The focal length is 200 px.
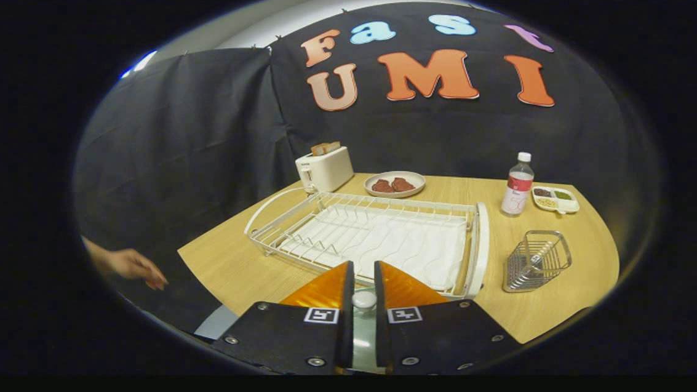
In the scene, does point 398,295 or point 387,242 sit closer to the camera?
point 398,295

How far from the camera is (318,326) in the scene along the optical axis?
0.064 meters

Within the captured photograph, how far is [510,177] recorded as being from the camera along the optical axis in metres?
0.324

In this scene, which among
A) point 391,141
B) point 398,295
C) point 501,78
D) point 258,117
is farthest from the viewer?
point 258,117

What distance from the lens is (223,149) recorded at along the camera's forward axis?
853 mm

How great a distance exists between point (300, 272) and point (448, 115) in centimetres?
68.1

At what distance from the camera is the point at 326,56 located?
673mm

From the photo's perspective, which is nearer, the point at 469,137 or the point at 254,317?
the point at 254,317

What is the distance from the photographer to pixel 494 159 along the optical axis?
54.6cm

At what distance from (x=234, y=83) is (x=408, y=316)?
117.6 cm

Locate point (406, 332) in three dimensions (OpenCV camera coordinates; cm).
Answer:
(2.1, 5.9, 5.7)

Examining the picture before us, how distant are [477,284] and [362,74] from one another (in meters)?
0.817

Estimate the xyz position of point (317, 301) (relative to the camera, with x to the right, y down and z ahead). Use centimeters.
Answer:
(-1.7, 6.2, 8.9)

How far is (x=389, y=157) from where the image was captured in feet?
2.584

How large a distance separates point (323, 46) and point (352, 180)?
709mm

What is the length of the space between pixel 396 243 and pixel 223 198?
92.6 centimetres

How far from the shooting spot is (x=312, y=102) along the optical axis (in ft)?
2.803

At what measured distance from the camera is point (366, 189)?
0.626 metres

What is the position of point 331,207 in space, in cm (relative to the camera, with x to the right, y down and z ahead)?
(-5.1, 3.9, 58.8)

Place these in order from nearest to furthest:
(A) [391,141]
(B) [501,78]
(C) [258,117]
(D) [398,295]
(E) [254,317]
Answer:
(E) [254,317] < (D) [398,295] < (B) [501,78] < (A) [391,141] < (C) [258,117]

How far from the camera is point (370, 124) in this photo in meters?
0.758

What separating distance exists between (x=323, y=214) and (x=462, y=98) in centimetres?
61.3
